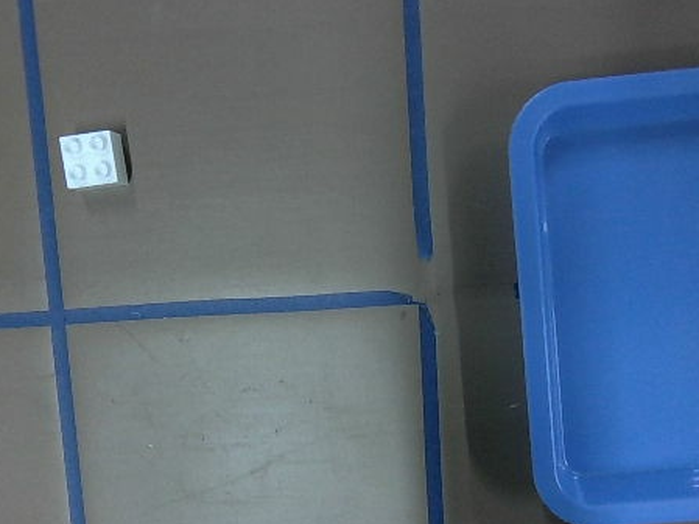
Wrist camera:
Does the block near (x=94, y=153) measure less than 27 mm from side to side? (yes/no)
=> No
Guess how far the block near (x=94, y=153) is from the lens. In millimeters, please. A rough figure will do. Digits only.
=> 443
